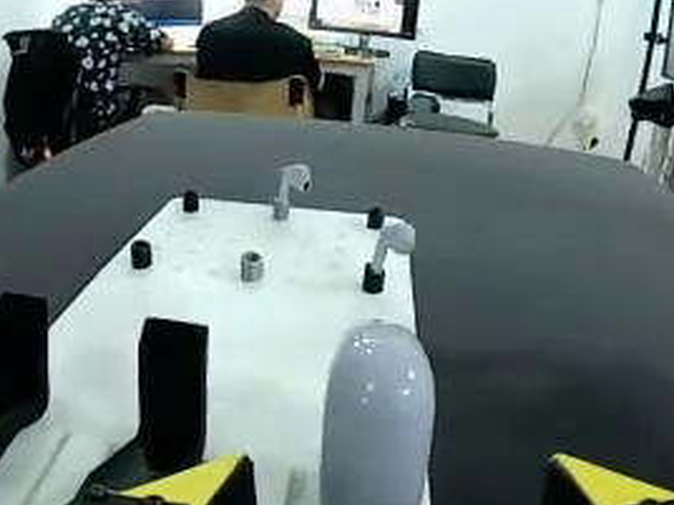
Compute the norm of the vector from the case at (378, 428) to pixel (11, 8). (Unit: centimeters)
274

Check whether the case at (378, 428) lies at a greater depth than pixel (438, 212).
No

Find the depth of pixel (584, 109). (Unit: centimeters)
266

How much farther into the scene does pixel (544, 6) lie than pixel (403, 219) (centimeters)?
210

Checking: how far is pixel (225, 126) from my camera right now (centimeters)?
61

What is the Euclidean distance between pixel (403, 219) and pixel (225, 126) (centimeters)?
33

